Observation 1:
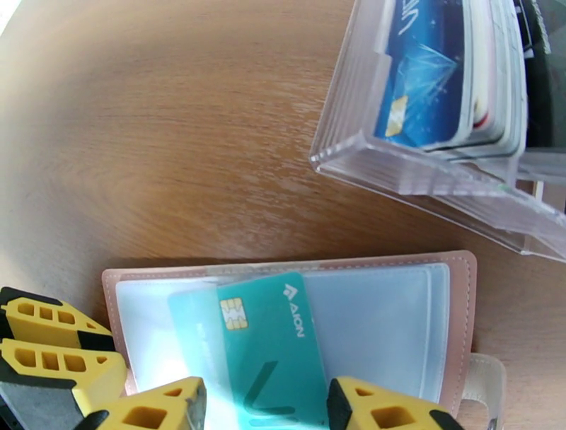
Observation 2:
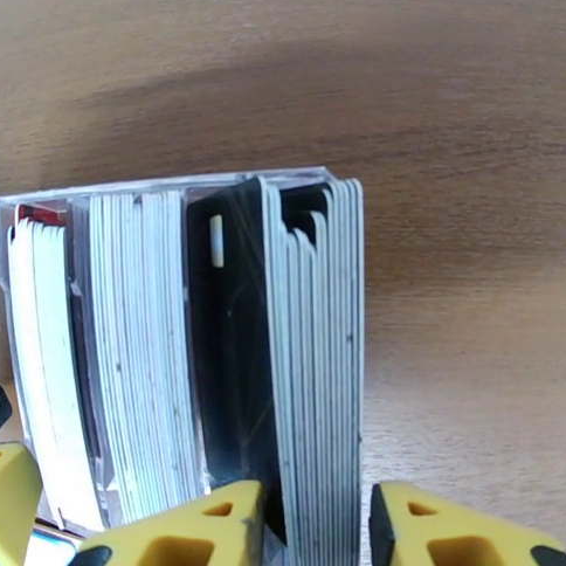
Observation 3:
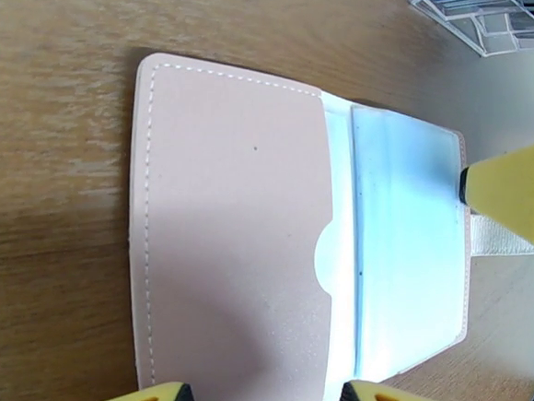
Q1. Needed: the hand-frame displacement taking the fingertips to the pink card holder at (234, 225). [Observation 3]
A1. left by 1.2 cm, up by 3.2 cm, forward by 3.0 cm

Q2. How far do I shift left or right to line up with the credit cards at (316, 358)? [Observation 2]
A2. left by 0.6 cm

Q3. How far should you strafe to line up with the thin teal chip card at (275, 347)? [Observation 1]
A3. left by 0.3 cm

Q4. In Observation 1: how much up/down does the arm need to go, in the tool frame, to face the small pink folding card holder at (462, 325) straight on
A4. up by 1.0 cm

